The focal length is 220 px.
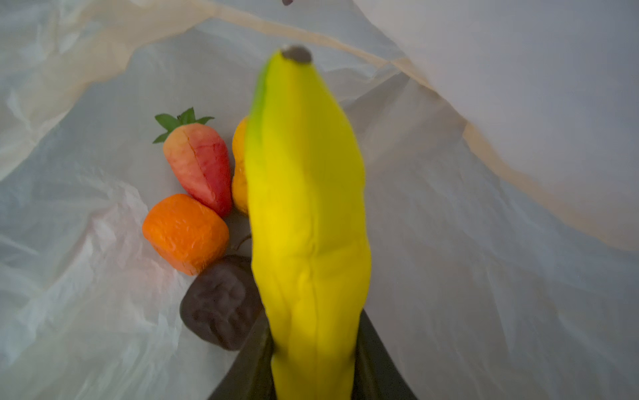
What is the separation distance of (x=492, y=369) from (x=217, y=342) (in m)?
0.200

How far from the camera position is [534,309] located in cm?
17.7

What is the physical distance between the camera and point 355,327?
67 mm

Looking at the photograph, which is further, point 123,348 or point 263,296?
point 123,348

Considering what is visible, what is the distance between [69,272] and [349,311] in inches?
10.49

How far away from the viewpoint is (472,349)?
172 millimetres

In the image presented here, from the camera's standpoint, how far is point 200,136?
172 millimetres

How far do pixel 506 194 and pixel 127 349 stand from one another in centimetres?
34.5

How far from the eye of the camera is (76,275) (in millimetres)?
197

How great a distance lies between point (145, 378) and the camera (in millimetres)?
177

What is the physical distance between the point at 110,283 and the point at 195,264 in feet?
0.351

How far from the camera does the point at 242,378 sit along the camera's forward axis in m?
0.062

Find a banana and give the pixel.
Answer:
(304, 207)

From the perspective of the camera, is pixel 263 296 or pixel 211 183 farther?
pixel 211 183

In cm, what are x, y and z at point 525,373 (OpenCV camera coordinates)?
(15.7, 12.7, 16.6)

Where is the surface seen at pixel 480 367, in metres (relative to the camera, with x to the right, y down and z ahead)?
(0.125, 0.124, 0.169)

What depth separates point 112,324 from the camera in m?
0.186

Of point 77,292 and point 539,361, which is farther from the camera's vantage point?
point 77,292
